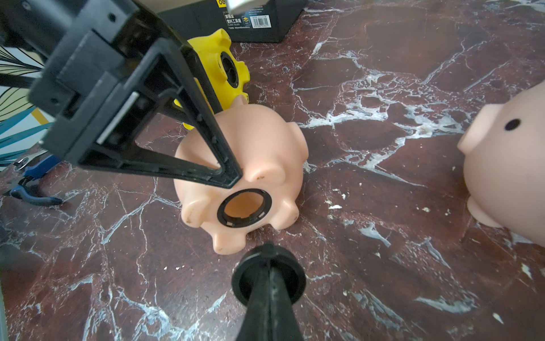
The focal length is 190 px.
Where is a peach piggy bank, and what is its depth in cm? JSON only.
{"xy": [267, 143], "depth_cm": 14.1}
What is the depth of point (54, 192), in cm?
32.6
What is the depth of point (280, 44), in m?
0.376
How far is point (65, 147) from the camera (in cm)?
8.0
